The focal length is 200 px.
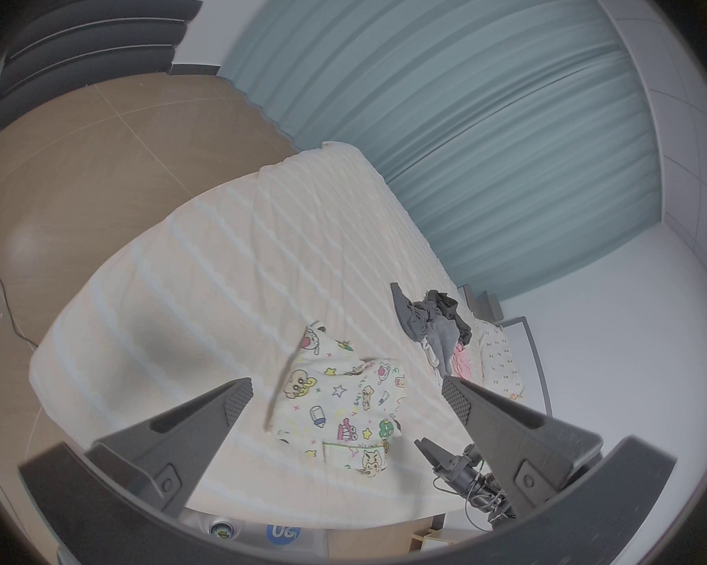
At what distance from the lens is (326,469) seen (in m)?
0.268

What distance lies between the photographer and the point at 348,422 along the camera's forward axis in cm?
30.7

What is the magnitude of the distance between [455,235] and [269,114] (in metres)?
1.810

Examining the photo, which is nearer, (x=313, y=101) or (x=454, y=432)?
(x=454, y=432)

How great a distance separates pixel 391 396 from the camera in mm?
422

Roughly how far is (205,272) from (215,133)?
1.157 meters

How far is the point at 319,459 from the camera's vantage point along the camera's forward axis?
0.270 m

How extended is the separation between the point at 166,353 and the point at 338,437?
28.4cm

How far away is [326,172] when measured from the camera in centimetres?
68.4

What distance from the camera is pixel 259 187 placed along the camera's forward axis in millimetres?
420

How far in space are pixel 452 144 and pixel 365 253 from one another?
3.844 feet

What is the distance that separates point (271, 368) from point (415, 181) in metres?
1.534

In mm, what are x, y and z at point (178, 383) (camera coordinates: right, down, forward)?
(-212, 125, 185)

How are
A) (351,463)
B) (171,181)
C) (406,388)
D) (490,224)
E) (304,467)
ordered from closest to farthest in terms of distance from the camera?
(304,467), (351,463), (406,388), (171,181), (490,224)

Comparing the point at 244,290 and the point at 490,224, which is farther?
the point at 490,224

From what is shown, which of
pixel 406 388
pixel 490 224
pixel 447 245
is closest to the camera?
pixel 406 388

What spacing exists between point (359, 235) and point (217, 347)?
1.737 ft

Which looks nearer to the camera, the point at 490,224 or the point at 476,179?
the point at 476,179

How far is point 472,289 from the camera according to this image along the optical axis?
6.537 ft

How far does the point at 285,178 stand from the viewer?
1.662ft

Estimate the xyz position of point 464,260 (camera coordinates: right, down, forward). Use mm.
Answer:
(1023, -201, 1747)

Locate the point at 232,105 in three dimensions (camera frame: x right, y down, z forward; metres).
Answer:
(-0.864, -1.285, 1.034)

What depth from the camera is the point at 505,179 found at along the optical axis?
1.191m
